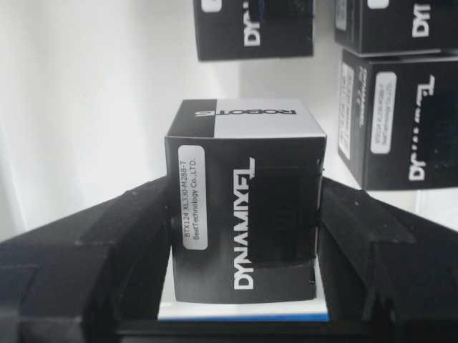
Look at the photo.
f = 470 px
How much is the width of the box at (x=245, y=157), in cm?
4.5cm

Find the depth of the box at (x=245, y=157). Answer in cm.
13.2cm

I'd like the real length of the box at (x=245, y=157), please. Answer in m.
0.069m

